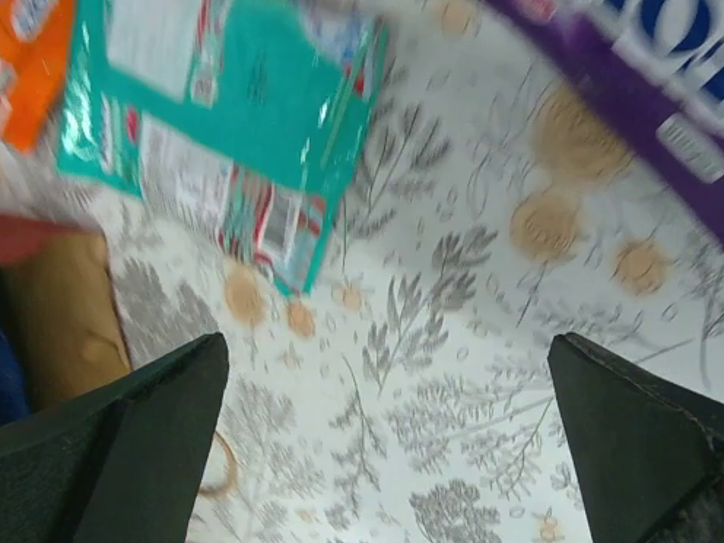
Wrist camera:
camera-to-spot at pixel [443, 142] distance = 23.5 centimetres
farther of the spot at pixel [177, 378] and the spot at pixel [208, 18] = The spot at pixel [208, 18]
camera range to the spot at pixel [99, 199] = 36.3 centimetres
camera-to-spot at pixel [502, 75] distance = 21.3 centimetres
